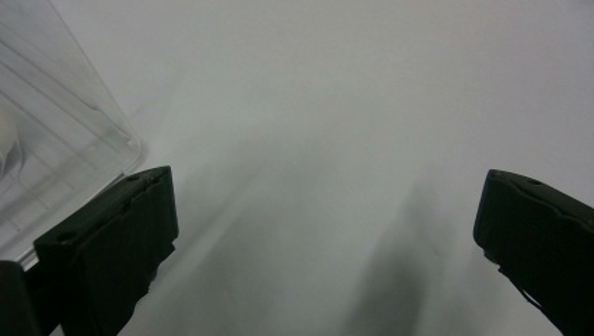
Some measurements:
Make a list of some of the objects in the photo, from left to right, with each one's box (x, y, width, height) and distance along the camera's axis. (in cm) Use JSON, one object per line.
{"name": "clear plastic container", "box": [0, 0, 141, 262], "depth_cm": 12.9}
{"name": "white round object", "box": [0, 108, 17, 68], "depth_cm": 13.1}

